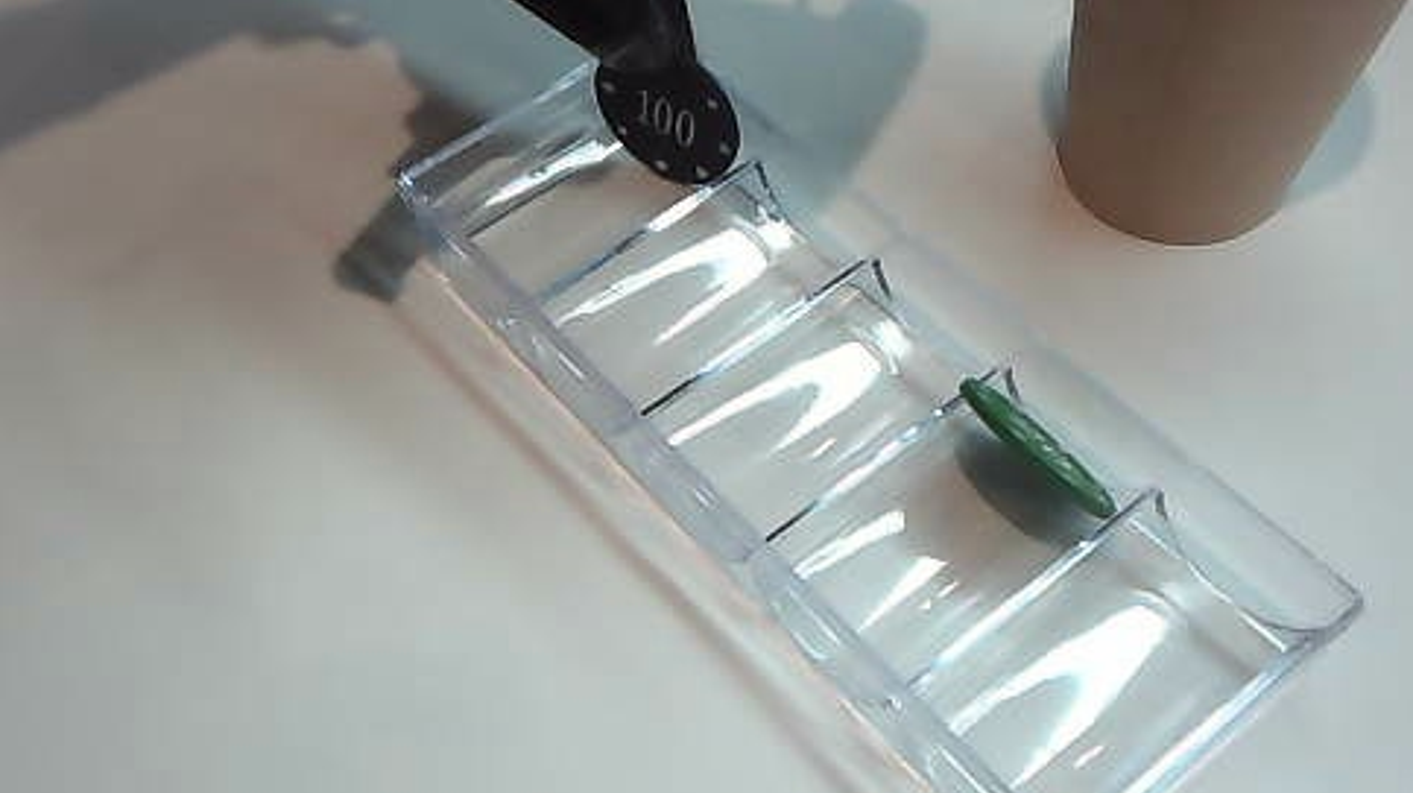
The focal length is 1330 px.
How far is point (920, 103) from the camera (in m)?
0.34
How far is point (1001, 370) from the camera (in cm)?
29.7
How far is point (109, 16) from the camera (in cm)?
37.9
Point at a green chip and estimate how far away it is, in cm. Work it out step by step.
Position in the image: (1004, 416)
Opposite edges: (964, 380), (1110, 516)
Apparent size = sqrt((1110 - 964)^2 + (516 - 380)^2) = 200 px
True size: about 3.9 cm
Distance from the camera = focal length * true size / apparent size = 1330 * 3.9 / 200 = 25.9 cm
